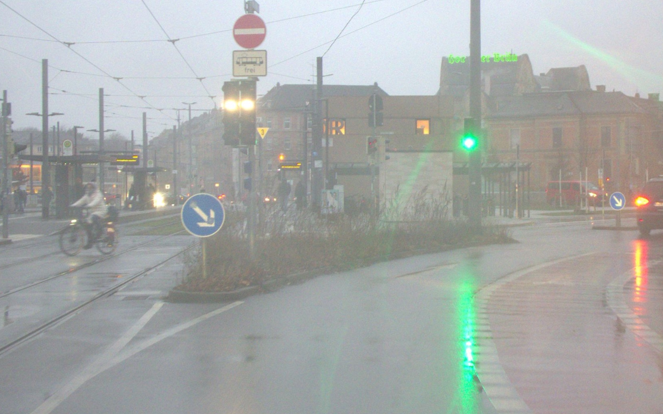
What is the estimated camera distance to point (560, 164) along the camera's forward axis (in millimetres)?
45743

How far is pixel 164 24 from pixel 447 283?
21.0ft

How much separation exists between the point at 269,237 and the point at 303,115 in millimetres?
1720

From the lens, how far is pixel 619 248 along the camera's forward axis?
149ft

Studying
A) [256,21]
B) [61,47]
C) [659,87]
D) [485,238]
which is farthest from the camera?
[659,87]

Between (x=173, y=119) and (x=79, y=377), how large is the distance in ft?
12.1

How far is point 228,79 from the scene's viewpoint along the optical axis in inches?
913

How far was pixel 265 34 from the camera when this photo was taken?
2309 cm

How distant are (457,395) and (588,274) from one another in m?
27.7

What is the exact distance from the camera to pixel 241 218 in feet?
62.2

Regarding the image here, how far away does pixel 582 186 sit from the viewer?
45717 millimetres

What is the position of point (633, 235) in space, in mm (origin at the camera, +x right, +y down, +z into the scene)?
(9948, 933, 45367)

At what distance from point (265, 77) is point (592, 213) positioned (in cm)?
2454

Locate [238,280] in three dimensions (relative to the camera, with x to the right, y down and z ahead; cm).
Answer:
(-126, 100, 1885)

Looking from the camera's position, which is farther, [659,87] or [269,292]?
[659,87]

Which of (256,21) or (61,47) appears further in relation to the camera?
(256,21)

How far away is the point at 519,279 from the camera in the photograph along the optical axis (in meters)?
45.9

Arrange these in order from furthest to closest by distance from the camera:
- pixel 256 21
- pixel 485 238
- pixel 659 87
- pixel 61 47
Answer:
pixel 659 87, pixel 485 238, pixel 256 21, pixel 61 47

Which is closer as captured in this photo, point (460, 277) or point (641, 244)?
point (460, 277)

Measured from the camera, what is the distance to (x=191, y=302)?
18.9 meters

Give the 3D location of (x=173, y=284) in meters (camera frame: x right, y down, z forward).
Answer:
(-2.16, 1.05, 18.83)

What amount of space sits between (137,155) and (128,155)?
126mm

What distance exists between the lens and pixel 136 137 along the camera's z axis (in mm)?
18826
